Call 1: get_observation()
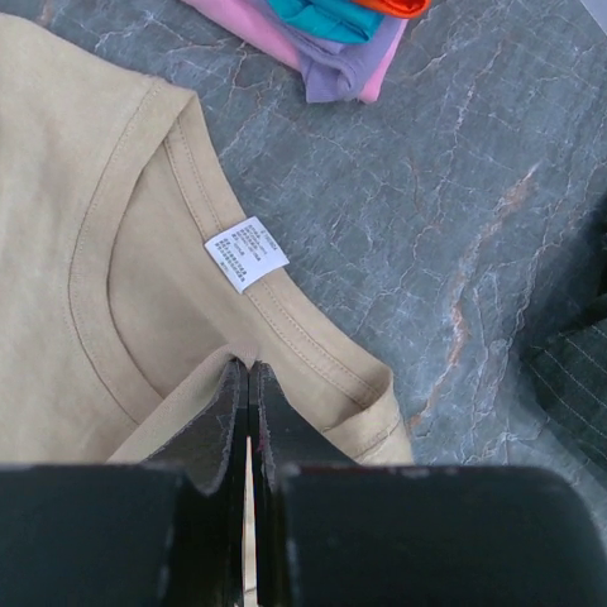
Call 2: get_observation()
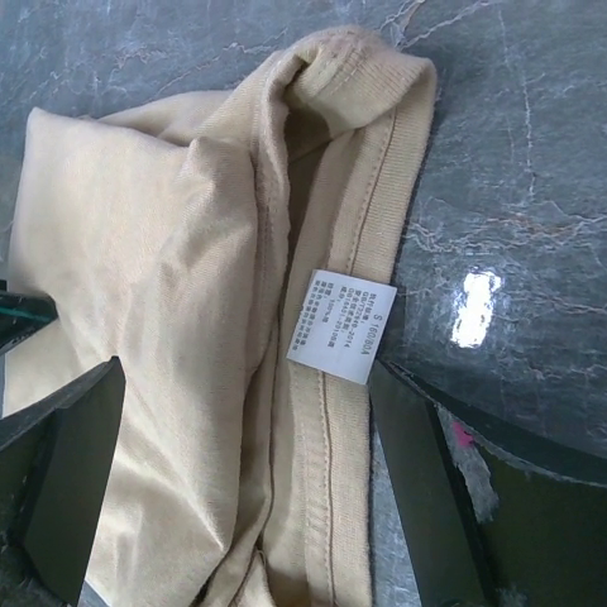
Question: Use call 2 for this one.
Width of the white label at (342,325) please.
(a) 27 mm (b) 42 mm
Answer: (a)

